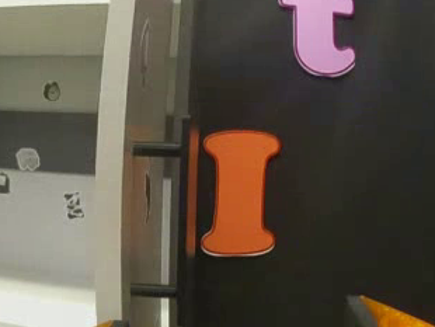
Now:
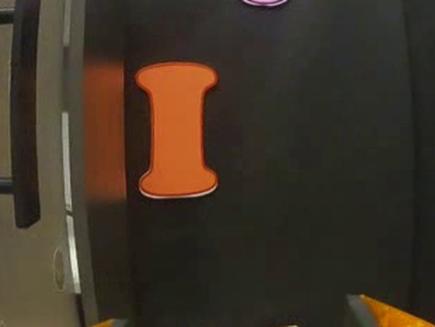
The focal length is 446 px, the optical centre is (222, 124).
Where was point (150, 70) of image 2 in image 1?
[218, 137]
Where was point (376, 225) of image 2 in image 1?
[420, 284]
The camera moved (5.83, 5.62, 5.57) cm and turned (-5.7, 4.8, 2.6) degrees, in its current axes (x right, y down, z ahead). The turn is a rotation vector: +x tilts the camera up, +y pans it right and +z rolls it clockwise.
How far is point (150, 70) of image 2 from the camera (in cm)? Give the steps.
Same point in image 1: (218, 137)
Lens distortion: too large to triangulate
Depth by eye ≈ 90.7 cm
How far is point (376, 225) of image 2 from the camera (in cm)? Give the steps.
Same point in image 1: (420, 284)
Lens distortion: too large to triangulate
Depth by eye ≈ 94.4 cm
